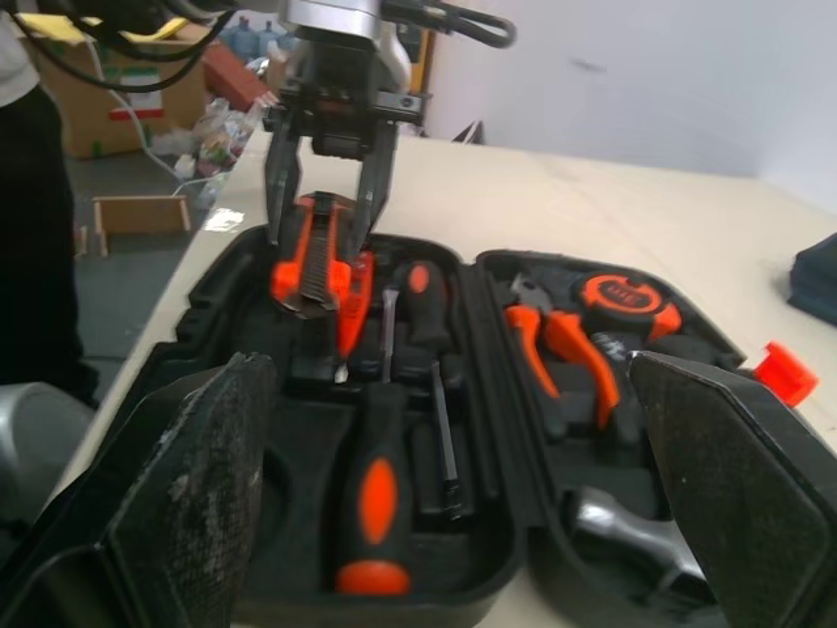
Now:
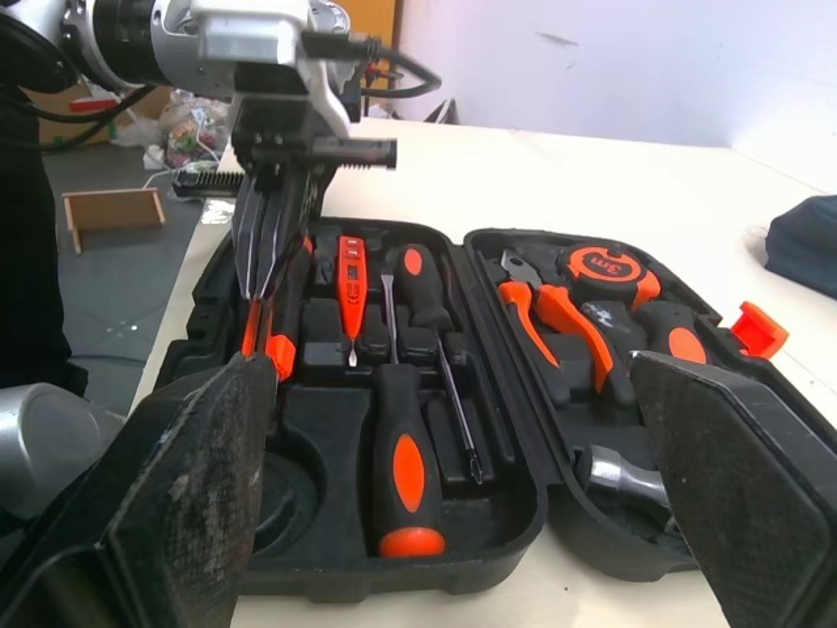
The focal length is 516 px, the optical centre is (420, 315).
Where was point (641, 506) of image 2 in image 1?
[632, 559]
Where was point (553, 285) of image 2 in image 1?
[565, 312]
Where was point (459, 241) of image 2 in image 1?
[471, 261]
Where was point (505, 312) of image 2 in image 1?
[509, 336]
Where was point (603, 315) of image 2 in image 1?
[615, 347]
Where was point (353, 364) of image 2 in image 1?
[343, 379]
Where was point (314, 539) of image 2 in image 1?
[268, 566]
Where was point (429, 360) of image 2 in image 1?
[419, 381]
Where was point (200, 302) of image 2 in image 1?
[194, 306]
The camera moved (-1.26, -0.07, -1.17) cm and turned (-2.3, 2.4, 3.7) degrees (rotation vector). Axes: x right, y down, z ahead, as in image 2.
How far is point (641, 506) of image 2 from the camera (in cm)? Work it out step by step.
Same point in image 1: (632, 559)
Lens distortion: small
Corrected for the turn = (632, 559) rotated by (2.3, -2.4, -3.7) degrees = (618, 517)
Disparity in x = 618 - 641 = -23 px
Pixels from centre = 618 - 420 = 198 px
Depth = (focal length × move right - pixels from centre × move ahead) / disparity = (516 × (-1.26) - 198 × (-1.17)) / (-23) = (-650.16 - (-231.66)) / (-23) = -418.5 / (-23) = 18.2 cm
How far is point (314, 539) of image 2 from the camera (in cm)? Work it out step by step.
Same point in image 1: (268, 566)
Lens distortion: small
Corrected for the turn = (268, 566) rotated by (2.3, -2.4, -3.7) degrees = (263, 554)
Disparity in x = 263 - 314 = -51 px
Pixels from centre = 263 - 420 = -157 px
Depth = (focal length × move right - pixels from centre × move ahead) / disparity = (516 × (-1.26) - (-157) × (-1.17)) / (-51) = (-650.16 - 183.69) / (-51) = -833.85 / (-51) = 16.4 cm
